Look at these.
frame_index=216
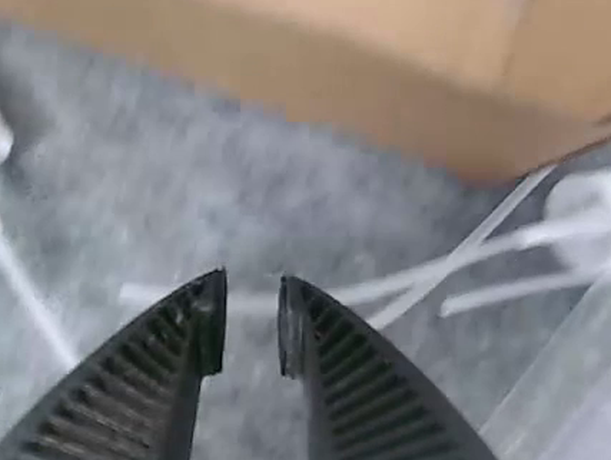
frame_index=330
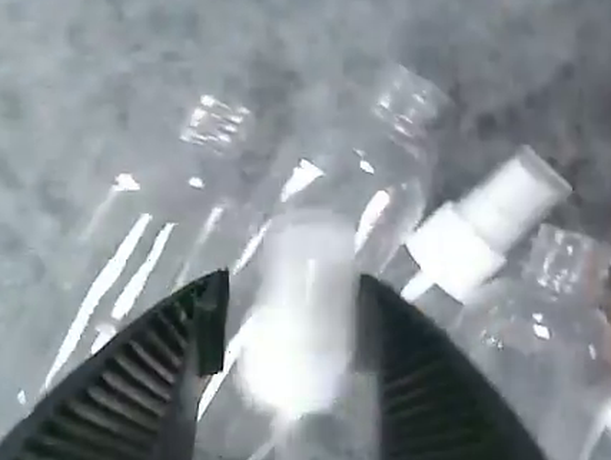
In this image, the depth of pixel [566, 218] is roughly 18.5 cm.
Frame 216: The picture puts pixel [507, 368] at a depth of 16.0 cm.
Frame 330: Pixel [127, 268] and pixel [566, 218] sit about 14.6 cm from each other.
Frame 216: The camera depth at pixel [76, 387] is 9.7 cm.
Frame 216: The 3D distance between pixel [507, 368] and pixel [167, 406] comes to 9.4 cm.
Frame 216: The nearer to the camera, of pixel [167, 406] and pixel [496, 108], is pixel [167, 406].
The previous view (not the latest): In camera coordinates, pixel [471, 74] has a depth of 16.9 cm.
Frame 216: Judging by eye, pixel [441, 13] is 17.1 cm from the camera.
